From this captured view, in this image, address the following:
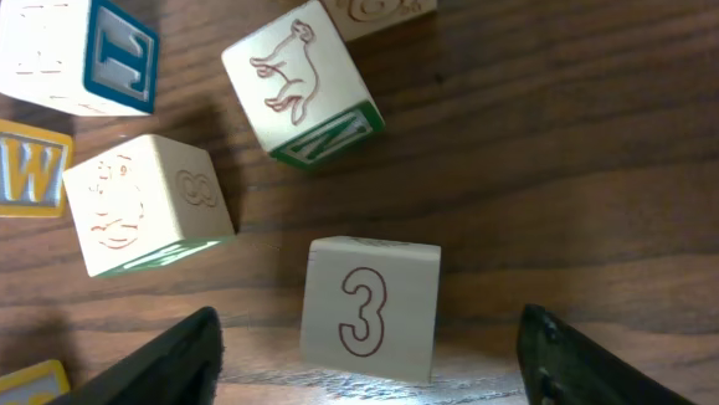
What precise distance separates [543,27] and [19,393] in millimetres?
193

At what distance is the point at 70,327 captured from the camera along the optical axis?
14.2 centimetres

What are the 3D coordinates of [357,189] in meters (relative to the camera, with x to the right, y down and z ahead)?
(-0.001, -0.004, 0.124)

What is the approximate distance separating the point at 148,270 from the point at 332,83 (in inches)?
3.65

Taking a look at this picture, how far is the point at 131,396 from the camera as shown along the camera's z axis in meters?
0.062

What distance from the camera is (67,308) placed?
0.142 metres

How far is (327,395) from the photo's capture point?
0.122 m

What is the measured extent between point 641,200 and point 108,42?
0.160 metres

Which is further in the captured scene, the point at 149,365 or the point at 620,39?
the point at 620,39

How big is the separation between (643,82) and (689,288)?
57mm

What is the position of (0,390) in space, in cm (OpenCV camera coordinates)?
(-10.7, 5.6, 12.1)

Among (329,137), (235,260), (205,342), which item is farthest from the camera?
(235,260)

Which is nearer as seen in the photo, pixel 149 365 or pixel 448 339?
pixel 149 365

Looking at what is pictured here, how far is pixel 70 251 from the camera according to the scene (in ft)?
0.471

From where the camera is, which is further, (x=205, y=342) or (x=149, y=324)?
(x=149, y=324)

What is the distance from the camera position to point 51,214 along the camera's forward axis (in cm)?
14.0

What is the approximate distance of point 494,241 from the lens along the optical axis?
0.116 m

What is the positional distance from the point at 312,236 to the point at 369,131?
37 mm

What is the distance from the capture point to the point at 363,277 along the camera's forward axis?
0.300ft

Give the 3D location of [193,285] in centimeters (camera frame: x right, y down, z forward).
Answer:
(-5.5, 2.7, 13.3)

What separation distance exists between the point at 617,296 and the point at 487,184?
0.150 ft

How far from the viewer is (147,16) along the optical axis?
5.63 inches

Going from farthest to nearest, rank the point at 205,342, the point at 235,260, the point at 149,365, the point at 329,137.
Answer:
the point at 235,260 → the point at 329,137 → the point at 205,342 → the point at 149,365
